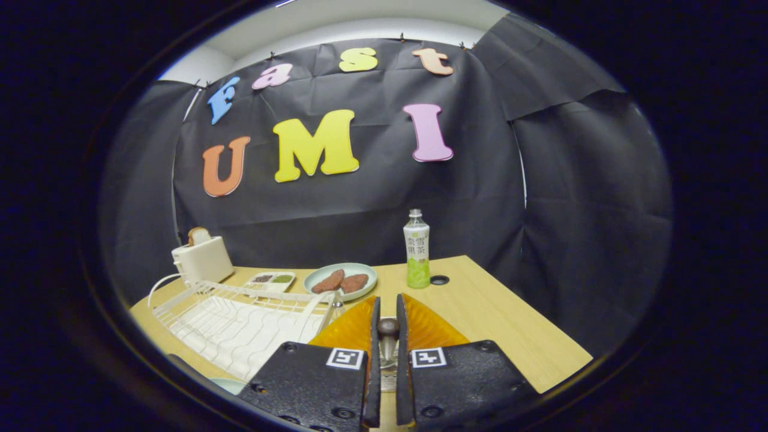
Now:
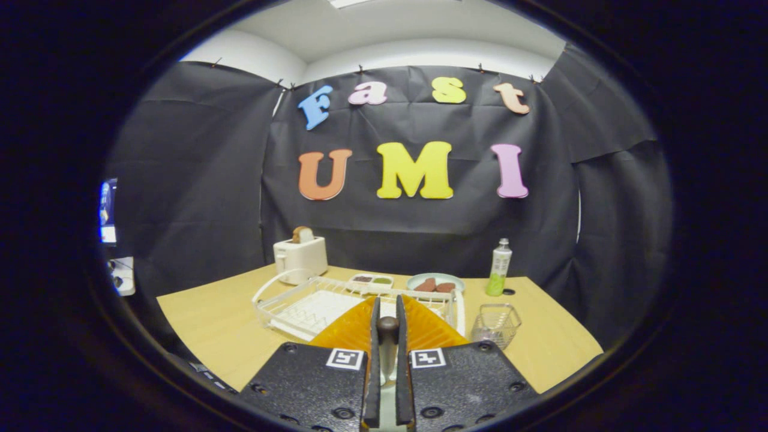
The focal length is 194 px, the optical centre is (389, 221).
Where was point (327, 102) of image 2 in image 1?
[233, 92]
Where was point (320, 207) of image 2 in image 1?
[224, 204]
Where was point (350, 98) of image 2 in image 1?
[254, 84]
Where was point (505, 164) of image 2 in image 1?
[421, 125]
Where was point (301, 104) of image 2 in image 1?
[210, 100]
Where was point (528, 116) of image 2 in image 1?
[452, 76]
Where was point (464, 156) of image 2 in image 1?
[371, 122]
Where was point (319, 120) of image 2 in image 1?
[223, 112]
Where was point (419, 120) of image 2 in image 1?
[320, 92]
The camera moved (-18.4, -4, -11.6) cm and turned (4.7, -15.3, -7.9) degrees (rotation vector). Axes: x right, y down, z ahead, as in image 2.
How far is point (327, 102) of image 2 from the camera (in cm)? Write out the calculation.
Match in image 1: (233, 92)
Lens distortion: too large to triangulate
Depth: about 90.0 cm
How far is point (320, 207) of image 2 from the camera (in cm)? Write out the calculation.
Match in image 1: (224, 204)
Lens distortion: too large to triangulate
Depth: about 92.5 cm
